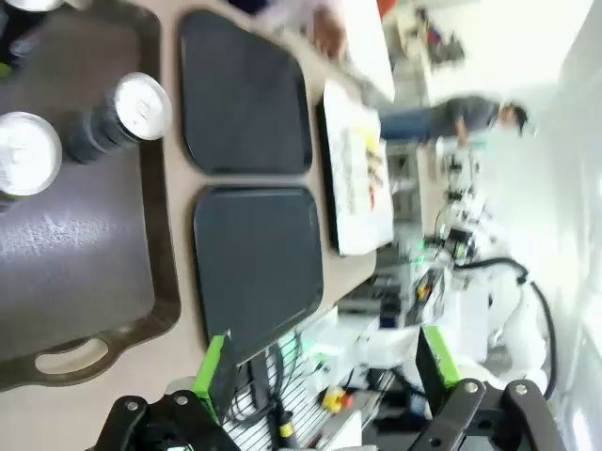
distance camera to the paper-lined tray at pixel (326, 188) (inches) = 30.5
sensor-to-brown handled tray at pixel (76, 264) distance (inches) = 11.3
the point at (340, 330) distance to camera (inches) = 40.2
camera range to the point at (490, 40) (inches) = 122.2
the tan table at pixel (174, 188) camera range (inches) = 16.0
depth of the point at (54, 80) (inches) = 10.1
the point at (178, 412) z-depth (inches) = 3.8
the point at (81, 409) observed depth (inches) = 10.5
